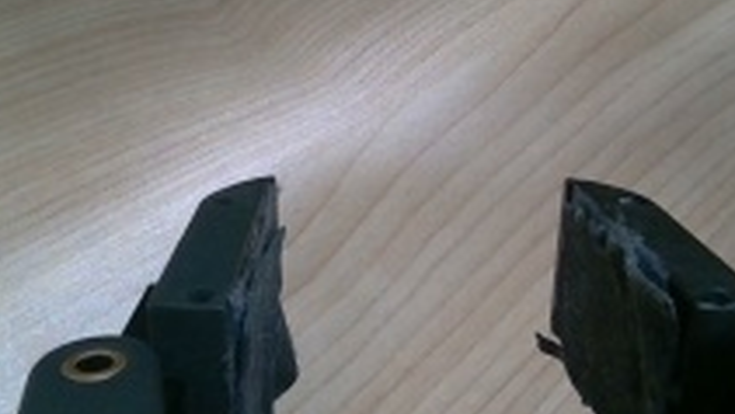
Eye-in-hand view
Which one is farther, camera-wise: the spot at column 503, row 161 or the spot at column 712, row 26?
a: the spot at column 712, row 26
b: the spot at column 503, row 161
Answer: a: the spot at column 712, row 26
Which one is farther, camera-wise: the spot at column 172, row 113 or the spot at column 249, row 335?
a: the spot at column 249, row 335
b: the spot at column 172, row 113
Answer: b: the spot at column 172, row 113
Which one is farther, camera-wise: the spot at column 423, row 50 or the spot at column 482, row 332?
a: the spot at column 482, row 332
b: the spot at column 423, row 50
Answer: b: the spot at column 423, row 50
